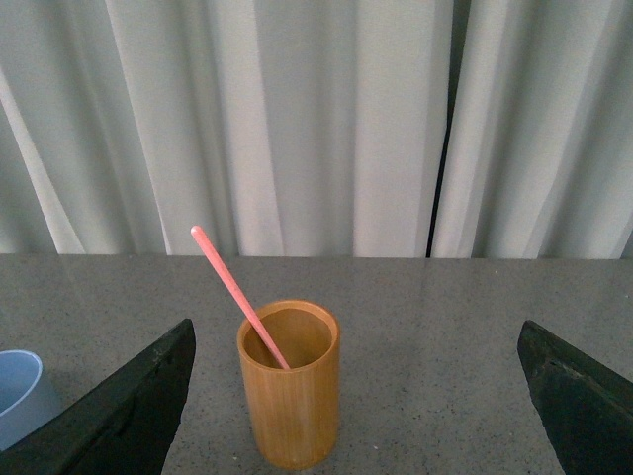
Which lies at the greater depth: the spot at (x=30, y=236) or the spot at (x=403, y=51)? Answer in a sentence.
Depth comparison of the spot at (x=30, y=236) and the spot at (x=403, y=51): the farther is the spot at (x=30, y=236).
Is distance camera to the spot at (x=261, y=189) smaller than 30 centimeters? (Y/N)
N
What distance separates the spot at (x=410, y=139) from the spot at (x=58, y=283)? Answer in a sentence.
As the crow flies, the spot at (x=410, y=139) to the spot at (x=58, y=283) is 56.1 centimeters.
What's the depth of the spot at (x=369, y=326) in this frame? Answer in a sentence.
The spot at (x=369, y=326) is at a depth of 50.1 centimeters.
